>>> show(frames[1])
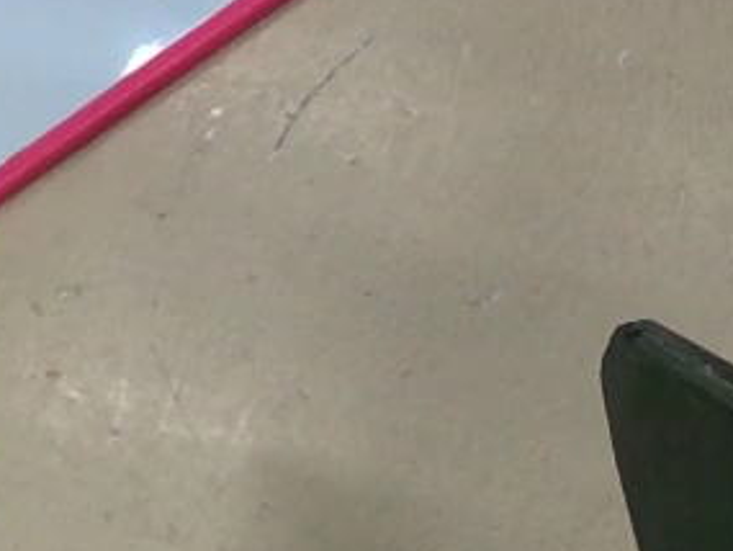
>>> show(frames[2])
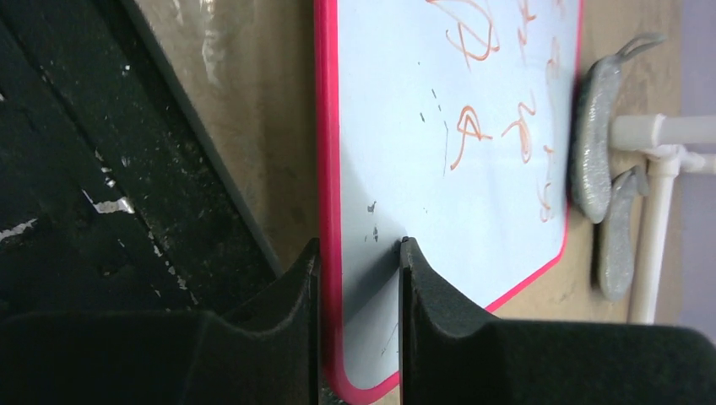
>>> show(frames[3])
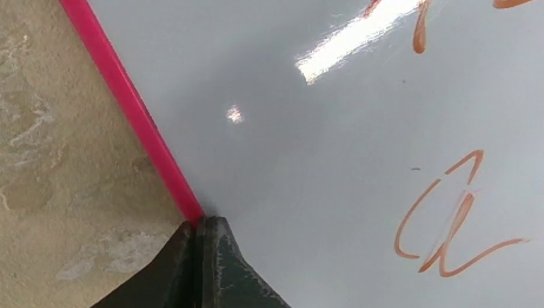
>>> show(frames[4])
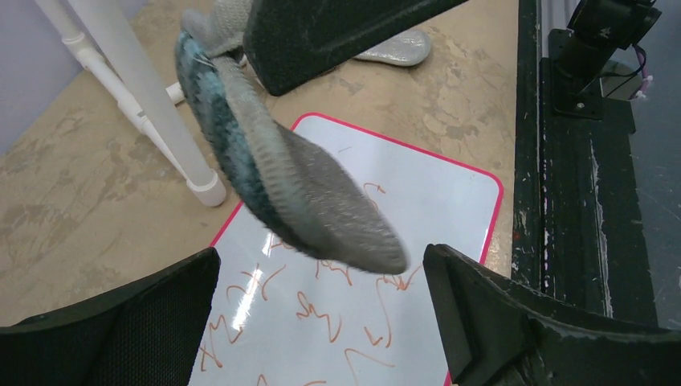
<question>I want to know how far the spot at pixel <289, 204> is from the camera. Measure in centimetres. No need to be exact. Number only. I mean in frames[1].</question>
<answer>24</answer>
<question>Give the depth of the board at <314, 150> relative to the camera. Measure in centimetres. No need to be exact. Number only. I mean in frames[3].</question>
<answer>15</answer>
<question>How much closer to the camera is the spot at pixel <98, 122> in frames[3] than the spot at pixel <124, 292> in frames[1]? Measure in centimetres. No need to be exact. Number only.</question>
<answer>11</answer>
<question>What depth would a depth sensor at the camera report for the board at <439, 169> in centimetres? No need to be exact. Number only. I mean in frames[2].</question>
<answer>18</answer>
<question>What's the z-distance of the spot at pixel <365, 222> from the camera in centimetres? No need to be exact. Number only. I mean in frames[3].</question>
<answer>16</answer>
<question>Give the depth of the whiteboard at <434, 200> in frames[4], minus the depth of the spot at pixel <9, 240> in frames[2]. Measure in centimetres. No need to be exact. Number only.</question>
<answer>33</answer>
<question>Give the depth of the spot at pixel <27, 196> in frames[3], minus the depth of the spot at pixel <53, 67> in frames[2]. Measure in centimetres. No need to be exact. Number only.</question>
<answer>3</answer>
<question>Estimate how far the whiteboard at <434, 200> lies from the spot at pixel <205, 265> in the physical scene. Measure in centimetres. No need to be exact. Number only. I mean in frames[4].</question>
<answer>35</answer>
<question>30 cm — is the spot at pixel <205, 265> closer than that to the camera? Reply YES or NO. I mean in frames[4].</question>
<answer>YES</answer>
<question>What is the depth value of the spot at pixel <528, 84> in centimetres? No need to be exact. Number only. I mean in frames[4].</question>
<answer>54</answer>
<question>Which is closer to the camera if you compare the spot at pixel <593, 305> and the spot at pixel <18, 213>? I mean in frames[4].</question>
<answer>spot at pixel <593, 305></answer>
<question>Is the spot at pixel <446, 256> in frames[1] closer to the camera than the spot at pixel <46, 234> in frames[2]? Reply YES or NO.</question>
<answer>NO</answer>
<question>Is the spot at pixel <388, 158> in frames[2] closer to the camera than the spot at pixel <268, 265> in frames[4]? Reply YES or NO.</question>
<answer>YES</answer>
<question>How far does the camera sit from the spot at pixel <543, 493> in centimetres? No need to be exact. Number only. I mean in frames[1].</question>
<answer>21</answer>
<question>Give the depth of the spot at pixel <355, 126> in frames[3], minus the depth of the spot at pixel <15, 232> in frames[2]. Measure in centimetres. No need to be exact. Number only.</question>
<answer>4</answer>
